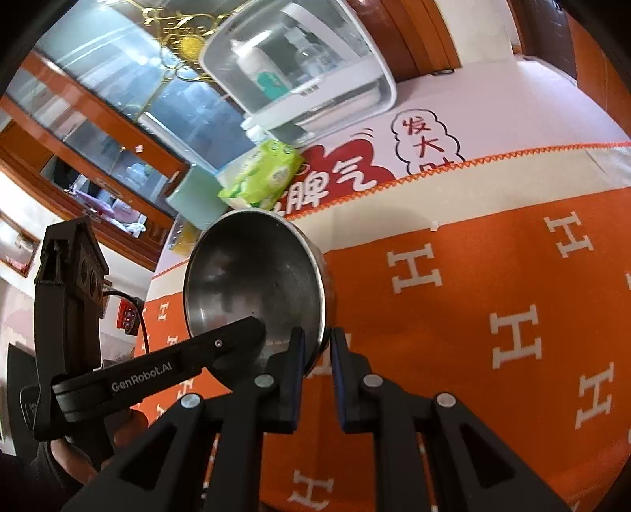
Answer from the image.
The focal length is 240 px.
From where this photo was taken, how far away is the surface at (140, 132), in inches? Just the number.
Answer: 19
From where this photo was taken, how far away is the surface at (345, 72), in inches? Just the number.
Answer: 11
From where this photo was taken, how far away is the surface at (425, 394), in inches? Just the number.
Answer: 6
